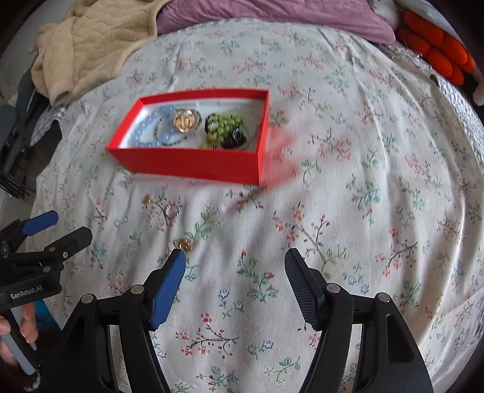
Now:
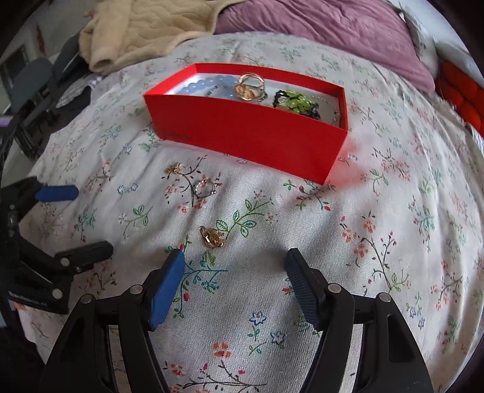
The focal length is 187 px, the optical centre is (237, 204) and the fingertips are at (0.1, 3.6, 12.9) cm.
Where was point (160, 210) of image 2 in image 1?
[147, 233]
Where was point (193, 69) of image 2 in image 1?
[140, 104]
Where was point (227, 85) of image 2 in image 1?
[169, 115]
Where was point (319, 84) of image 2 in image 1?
[246, 93]
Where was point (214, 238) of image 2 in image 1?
[185, 245]
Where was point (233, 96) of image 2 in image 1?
[174, 131]
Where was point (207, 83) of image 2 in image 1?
[153, 117]
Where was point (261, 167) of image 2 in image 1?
[208, 184]
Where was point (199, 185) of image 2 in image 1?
[168, 209]
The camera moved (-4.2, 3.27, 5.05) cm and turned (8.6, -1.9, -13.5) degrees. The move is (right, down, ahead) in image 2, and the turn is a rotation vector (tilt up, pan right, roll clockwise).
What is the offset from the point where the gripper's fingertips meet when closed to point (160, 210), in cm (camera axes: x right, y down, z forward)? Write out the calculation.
In image 1: (147, 233)
Lens distortion: small
With the camera's turn undone = (147, 233) rotated by (-8.6, 1.9, 13.5) degrees = (145, 240)
Shift in y = 240 − 210 = 30 px
Pixels from centre = 240 − 204 = 36 px
Depth = (focal length × move down − pixels from centre × move ahead) ÷ shift = (187 × 3.27 − 36 × 5.05) ÷ 30 = (611.49 − 181.8) ÷ 30 = 429.69 ÷ 30 = 14.3 cm
Right of the camera ≈ -6.3 cm
Down from the camera ≈ 0.5 cm
From the fingertips = (right, down, depth) − fingertips = (-6.3, 0.5, 14.3) − (0.1, 3.6, 12.9) = (-6.4, -3.1, 1.4) cm
If I closed now, would that point be between the fingertips? no
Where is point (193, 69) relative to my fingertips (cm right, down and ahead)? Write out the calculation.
In image 1: (140, 104)
Lens distortion: too large to triangulate
Depth by eye ≈ 18.1 cm
Right of the camera ≈ -5.4 cm
Down from the camera ≈ -16.8 cm
From the fingertips = (right, down, depth) − fingertips = (-5.4, -16.8, 18.1) − (0.1, 3.6, 12.9) = (-5.5, -20.4, 5.2) cm
If I closed now, would that point be between the fingertips? no
